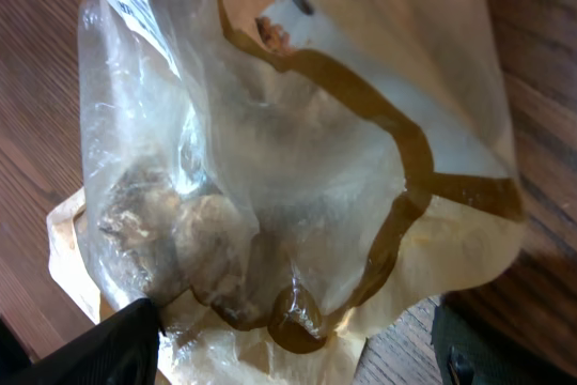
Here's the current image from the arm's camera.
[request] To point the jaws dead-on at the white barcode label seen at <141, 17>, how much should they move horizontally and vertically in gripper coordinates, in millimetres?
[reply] Left by 47 mm and up by 75 mm.
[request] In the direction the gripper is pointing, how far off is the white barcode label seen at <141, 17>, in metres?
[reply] 0.038 m.
